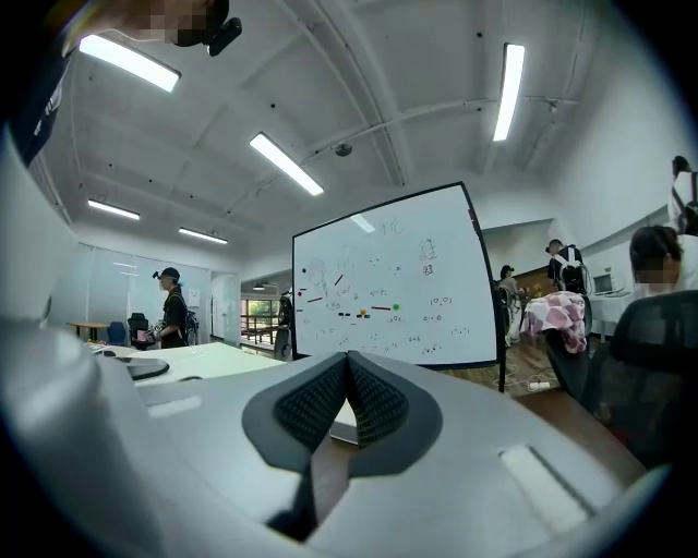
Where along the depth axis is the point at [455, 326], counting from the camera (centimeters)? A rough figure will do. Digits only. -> 66
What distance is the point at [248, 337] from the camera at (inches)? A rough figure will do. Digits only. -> 179
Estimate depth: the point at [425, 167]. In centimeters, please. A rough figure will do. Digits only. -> 271
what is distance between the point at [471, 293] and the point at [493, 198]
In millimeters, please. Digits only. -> 3001
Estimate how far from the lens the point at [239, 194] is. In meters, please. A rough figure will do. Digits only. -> 3.23
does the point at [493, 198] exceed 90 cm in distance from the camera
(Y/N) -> Y.
